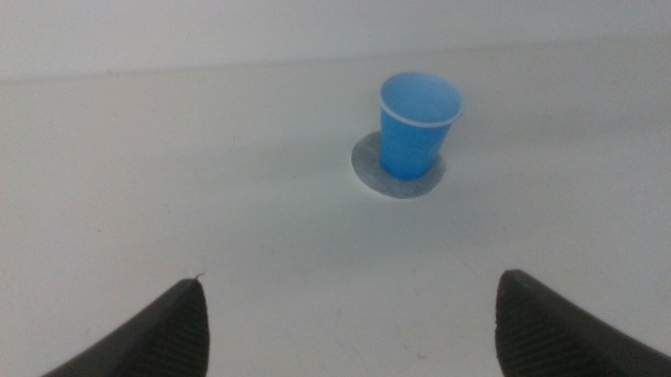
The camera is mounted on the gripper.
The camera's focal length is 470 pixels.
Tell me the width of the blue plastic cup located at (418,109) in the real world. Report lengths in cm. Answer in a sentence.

The blue plastic cup located at (418,109) is roughly 5.7 centimeters across.

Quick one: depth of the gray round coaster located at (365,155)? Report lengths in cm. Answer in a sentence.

The distance between the lens and the gray round coaster located at (365,155) is 46.4 centimeters.

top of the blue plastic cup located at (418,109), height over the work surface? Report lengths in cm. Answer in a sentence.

The top of the blue plastic cup located at (418,109) is 8.0 centimeters above the work surface.

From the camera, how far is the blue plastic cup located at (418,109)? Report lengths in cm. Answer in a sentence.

The blue plastic cup located at (418,109) has a depth from the camera of 42.4 centimeters.

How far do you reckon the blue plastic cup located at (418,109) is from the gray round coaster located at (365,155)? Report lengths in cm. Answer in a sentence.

The blue plastic cup located at (418,109) and the gray round coaster located at (365,155) sit about 7.2 centimeters from each other.

